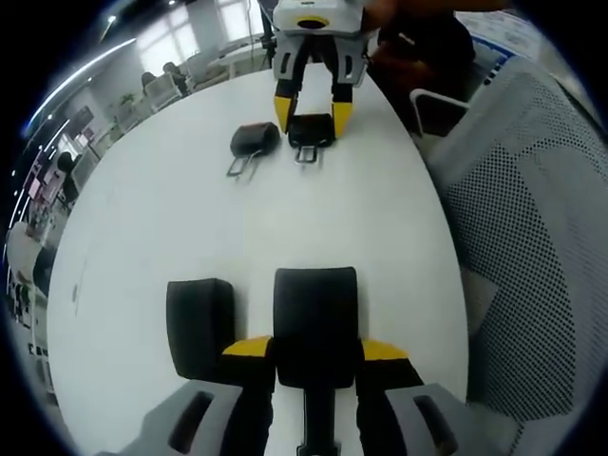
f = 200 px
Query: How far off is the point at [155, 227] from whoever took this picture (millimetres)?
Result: 186 millimetres from the camera.
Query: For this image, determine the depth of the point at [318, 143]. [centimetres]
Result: Looks like 20.4 centimetres.
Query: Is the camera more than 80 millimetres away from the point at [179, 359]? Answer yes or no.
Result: yes
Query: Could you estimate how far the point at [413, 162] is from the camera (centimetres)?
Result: Somewhere near 19.0 centimetres.
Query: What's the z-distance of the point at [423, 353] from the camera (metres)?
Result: Roughly 0.112 metres.
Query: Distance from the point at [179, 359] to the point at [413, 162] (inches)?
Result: Straight line: 11.0 inches.
